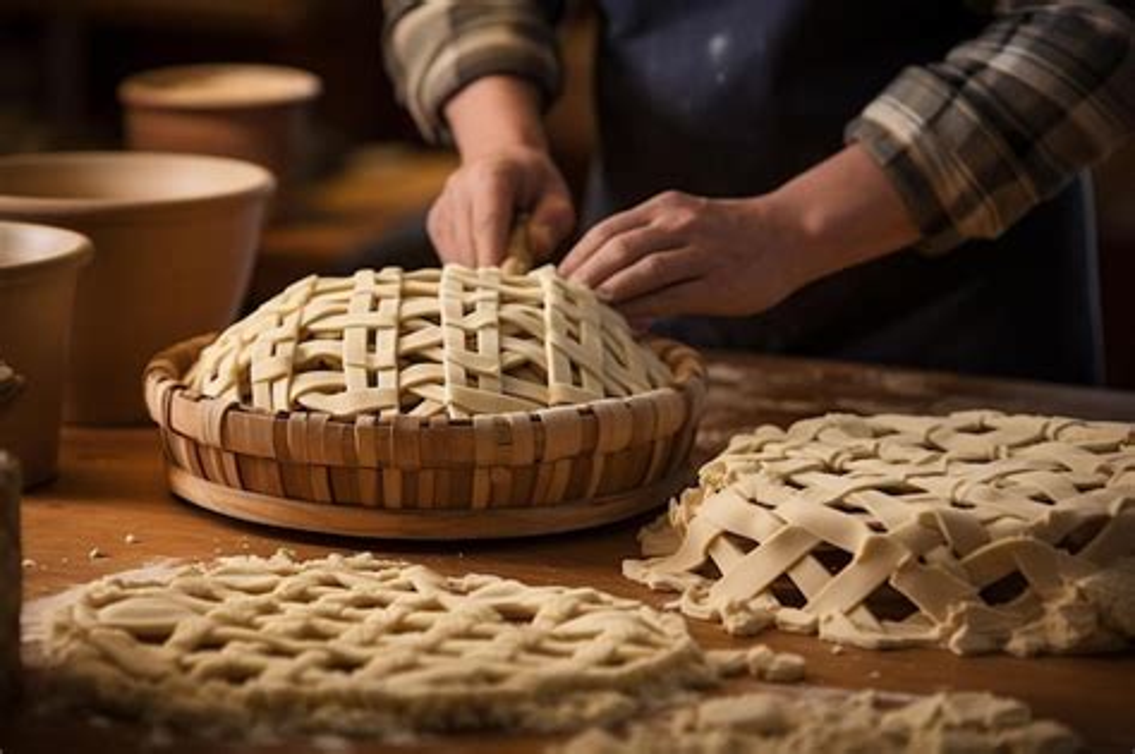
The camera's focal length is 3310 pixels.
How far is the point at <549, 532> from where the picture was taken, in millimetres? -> 1876
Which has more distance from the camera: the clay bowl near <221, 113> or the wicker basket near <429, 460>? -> clay bowl
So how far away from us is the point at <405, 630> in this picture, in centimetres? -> 168.4
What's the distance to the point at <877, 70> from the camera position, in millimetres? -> 2404
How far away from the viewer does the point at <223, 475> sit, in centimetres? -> 188.7
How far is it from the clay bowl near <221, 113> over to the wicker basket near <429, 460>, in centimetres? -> 101.4
